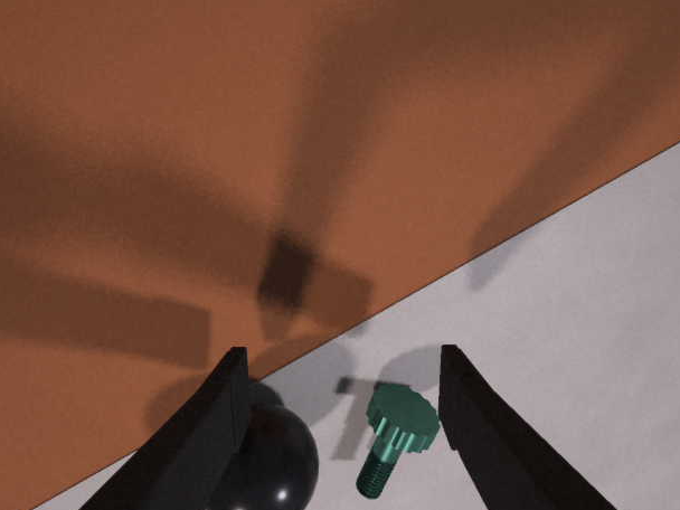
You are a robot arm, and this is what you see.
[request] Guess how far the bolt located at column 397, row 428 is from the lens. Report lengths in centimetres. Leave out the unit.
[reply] 15
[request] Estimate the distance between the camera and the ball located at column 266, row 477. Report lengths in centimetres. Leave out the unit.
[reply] 12
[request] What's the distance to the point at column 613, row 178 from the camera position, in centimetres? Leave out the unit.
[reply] 16
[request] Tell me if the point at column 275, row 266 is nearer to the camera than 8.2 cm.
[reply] no
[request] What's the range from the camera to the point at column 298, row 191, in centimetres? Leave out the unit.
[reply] 13
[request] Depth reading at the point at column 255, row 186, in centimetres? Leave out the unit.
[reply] 13
